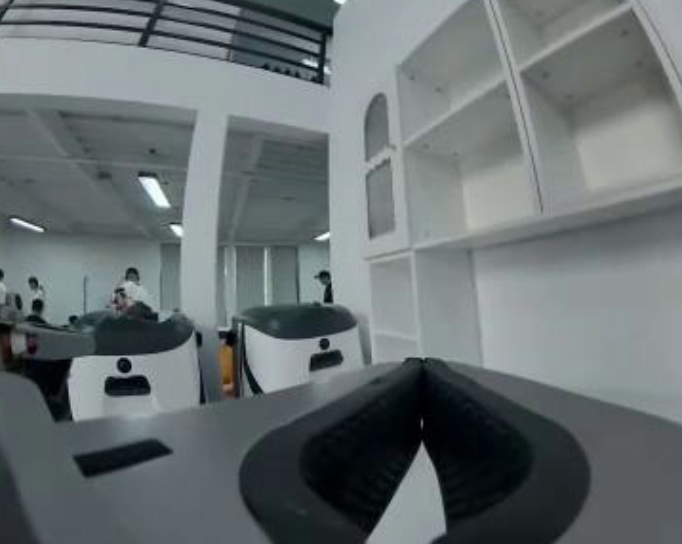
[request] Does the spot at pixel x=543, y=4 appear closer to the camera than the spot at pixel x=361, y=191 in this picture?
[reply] Yes.
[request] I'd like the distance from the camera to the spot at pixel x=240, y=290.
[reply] 682 centimetres.
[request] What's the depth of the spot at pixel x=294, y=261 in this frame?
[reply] 739 centimetres.
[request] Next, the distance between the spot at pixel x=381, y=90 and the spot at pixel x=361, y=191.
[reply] 39 centimetres.
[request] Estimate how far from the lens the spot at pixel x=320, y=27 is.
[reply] 237 centimetres.
